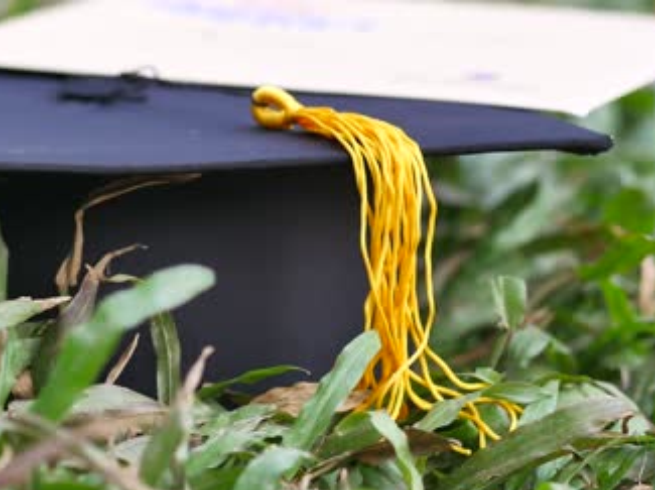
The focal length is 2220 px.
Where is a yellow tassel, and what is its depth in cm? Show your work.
Position in the image: (389, 257)
Edges: (337, 111), (458, 450)
Apparent size = √((458 − 337)² + (450 − 111)²) = 360 px
Actual size ≈ 11.8 cm
Depth = focal length × actual size ÷ apparent size = 2220 × 11.8 ÷ 360 = 72.8 cm
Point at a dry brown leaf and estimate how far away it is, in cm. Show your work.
Position in the image: (301, 398)
Edges: (252, 400), (365, 398)
Apparent size = √((365 − 252)² + (400 − 398)²) = 113 px
Actual size ≈ 3.8 cm
Depth = focal length × actual size ÷ apparent size = 2220 × 3.8 ÷ 113 = 74.7 cm
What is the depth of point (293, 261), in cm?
75.3
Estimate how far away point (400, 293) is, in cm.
72.7
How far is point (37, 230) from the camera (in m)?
0.740
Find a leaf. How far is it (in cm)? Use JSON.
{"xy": [531, 446], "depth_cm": 71.7}
